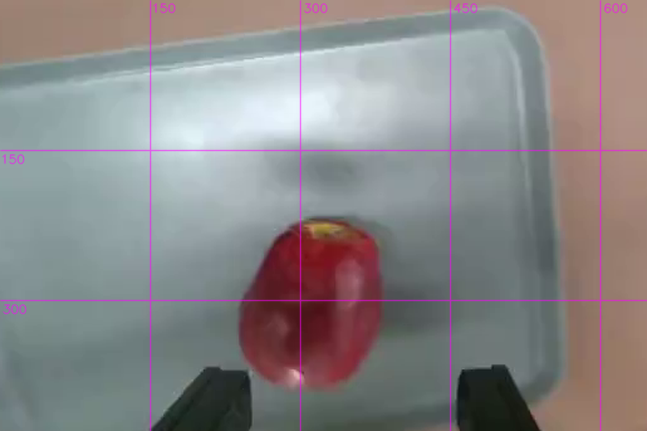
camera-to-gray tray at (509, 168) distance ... 298 millimeters
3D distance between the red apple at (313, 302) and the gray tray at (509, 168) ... 145 millimeters
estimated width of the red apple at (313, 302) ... 71 millimeters
